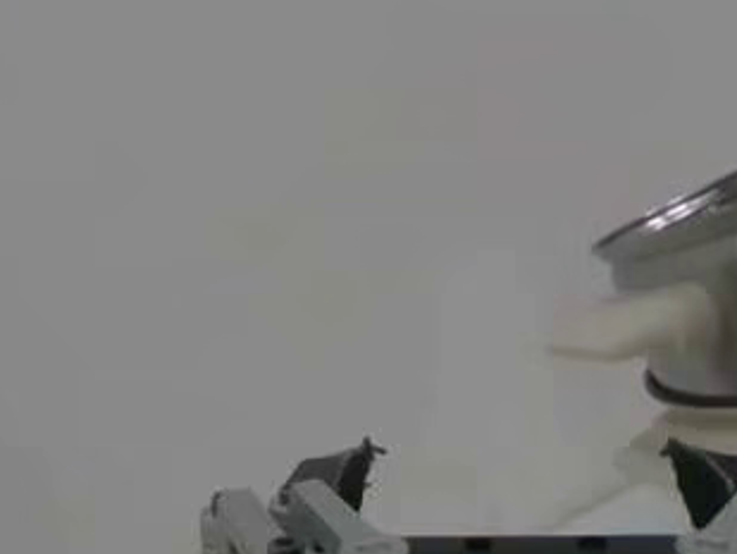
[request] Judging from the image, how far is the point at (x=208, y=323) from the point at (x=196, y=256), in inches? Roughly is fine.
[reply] Close to 2 inches.
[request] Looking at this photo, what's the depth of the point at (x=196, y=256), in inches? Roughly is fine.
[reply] Maybe 25 inches.
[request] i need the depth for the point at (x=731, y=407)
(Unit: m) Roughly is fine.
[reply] Around 0.27 meters.
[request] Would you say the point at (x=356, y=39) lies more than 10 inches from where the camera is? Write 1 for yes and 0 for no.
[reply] 1
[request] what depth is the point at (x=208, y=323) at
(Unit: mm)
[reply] The camera is 630 millimeters from the point at (x=208, y=323).
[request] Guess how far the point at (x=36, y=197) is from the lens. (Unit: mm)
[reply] The depth is 618 millimeters.
